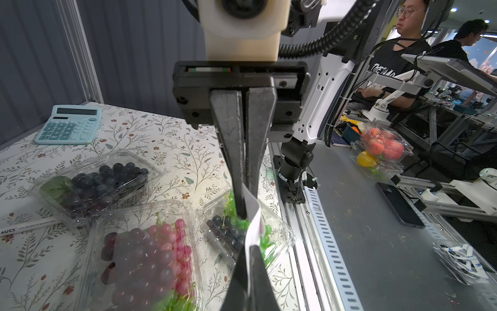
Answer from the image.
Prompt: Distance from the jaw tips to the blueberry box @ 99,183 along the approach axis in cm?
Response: 22.2

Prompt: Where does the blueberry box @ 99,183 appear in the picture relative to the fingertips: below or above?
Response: above

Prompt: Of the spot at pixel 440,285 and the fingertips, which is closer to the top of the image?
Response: the fingertips

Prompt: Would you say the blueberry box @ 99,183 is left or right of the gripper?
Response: left

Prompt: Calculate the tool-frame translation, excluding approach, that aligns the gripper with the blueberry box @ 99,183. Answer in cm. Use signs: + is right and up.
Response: -29.5, -11.3

